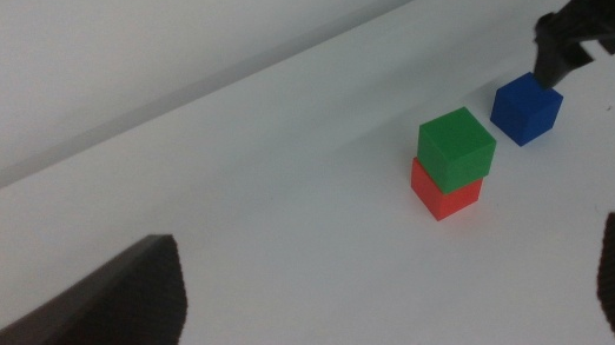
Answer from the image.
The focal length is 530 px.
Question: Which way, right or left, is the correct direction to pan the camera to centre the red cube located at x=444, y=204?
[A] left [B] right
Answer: B

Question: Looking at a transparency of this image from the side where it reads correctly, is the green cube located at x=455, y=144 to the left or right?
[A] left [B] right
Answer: B

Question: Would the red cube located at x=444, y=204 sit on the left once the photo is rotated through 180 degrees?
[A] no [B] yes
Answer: B

